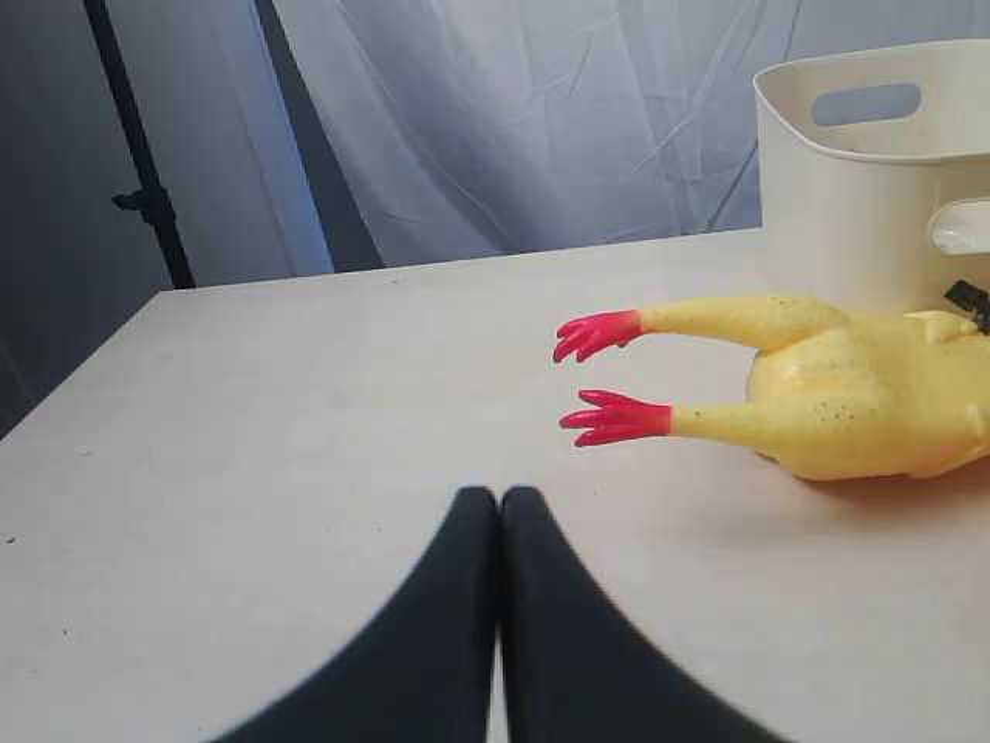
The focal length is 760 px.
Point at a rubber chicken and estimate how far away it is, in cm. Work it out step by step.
Location: (857, 393)
Opposite edges: (771, 296), (771, 457)
Size in pixels = 457 - 296 = 161 px
Physical size ≈ 7.9 cm
Depth = focal length * physical size / size in pixels = 760 * 7.9 / 161 = 37.3 cm
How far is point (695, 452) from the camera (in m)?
0.423
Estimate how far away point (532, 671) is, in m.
0.070
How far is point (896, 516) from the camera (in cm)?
36.3
